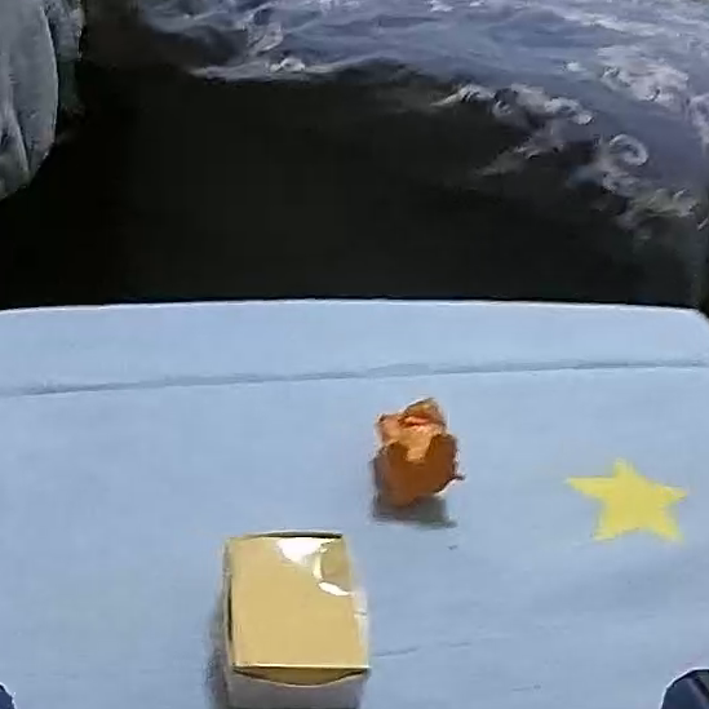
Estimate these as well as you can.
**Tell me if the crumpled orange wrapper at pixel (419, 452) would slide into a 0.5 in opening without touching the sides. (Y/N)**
N

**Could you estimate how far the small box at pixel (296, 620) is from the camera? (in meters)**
0.207 m

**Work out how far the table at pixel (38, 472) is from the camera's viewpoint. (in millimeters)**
270 mm

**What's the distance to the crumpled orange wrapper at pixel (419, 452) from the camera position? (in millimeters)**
267 mm

